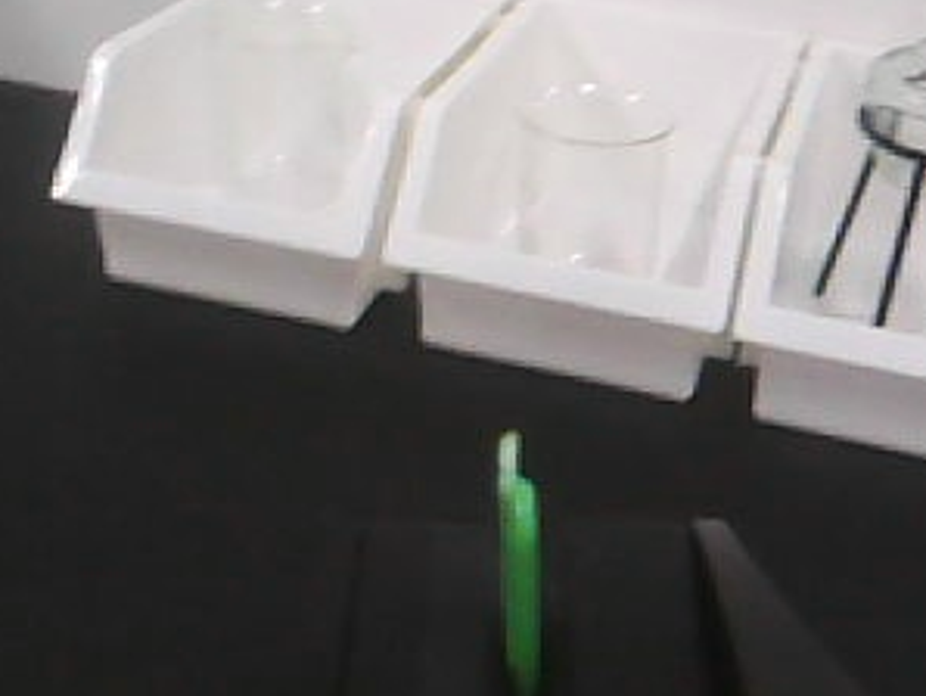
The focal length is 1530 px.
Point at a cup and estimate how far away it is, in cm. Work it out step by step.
Pixel: (591, 156)
Edge pixels: (519, 165), (663, 184)
Size in pixels = sqrt((663 - 519)**2 + (184 - 165)**2) = 145 px
Physical size ~ 6.9 cm
Distance = focal length * physical size / size in pixels = 1530 * 6.9 / 145 = 72.8 cm
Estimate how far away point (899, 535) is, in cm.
61.8
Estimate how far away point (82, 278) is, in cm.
75.4
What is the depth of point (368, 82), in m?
0.865
